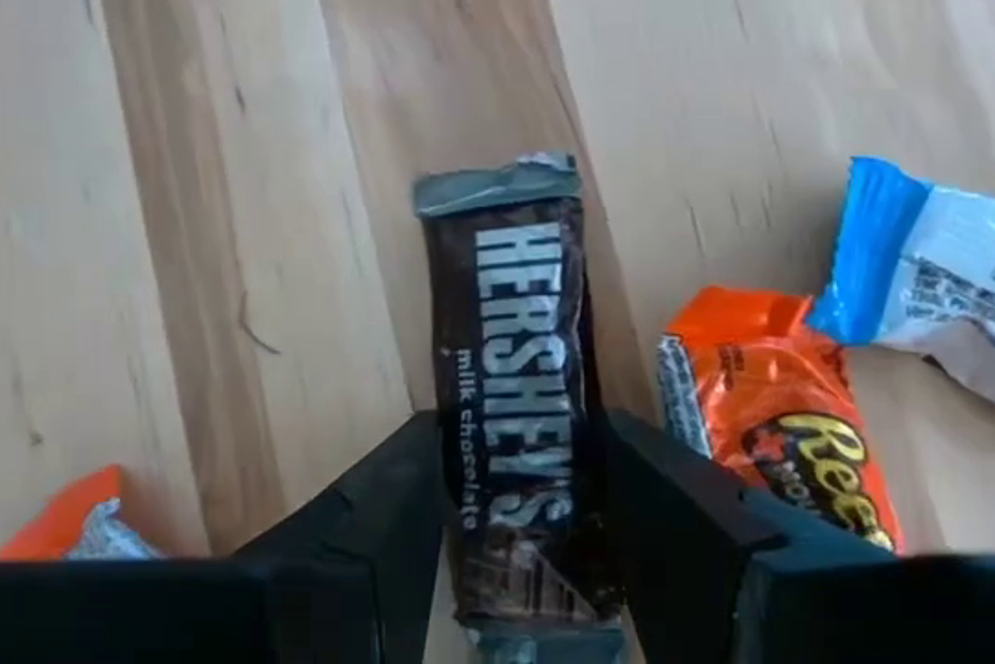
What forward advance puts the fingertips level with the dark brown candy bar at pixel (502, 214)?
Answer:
0.2 inches
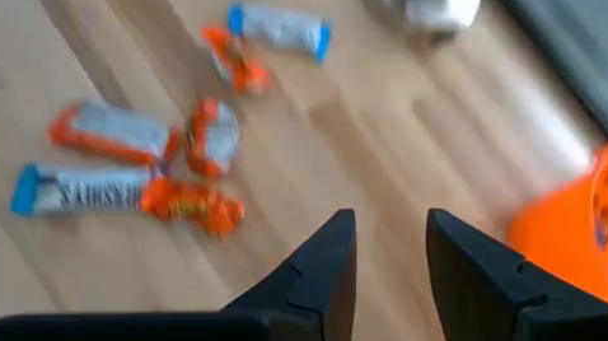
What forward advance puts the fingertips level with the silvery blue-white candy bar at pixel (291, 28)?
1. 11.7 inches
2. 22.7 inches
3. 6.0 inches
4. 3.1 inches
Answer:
1
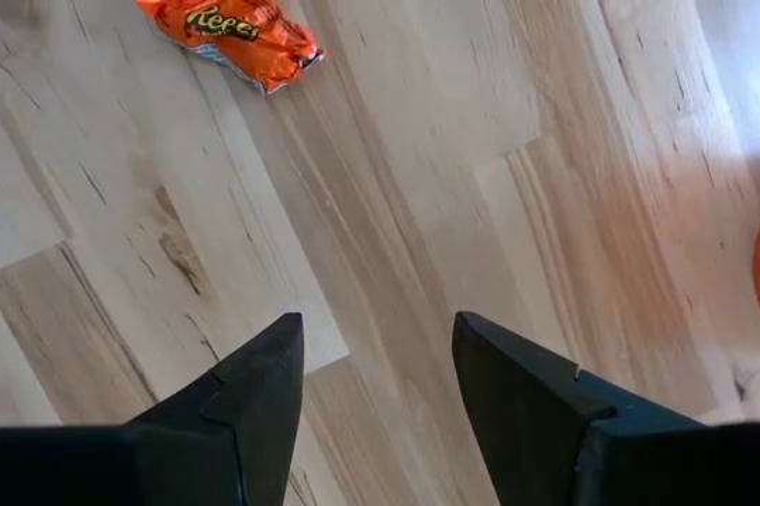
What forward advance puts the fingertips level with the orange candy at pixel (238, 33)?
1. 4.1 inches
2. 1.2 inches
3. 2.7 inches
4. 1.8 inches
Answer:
1
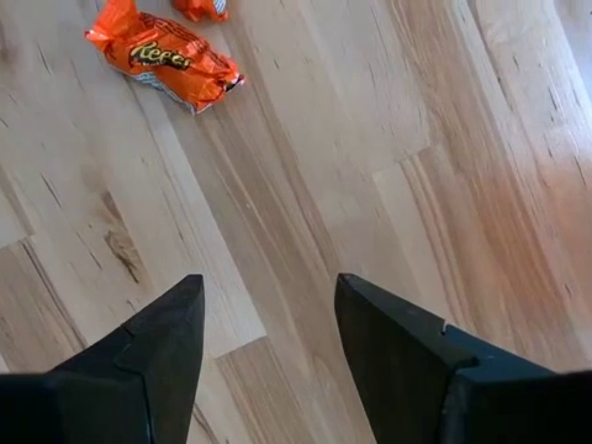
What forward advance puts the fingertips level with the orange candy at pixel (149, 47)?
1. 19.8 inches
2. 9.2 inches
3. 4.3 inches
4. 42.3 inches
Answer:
3
